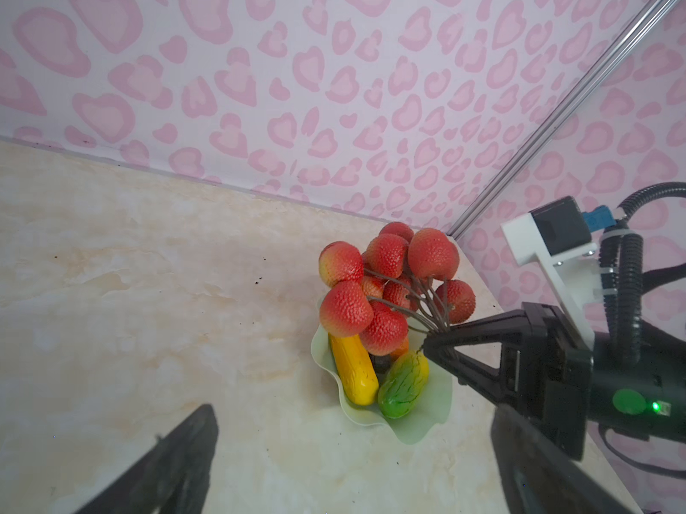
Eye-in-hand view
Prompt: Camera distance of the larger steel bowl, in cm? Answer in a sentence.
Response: I don't see any larger steel bowl in this image.

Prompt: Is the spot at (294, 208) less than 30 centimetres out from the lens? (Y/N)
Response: N

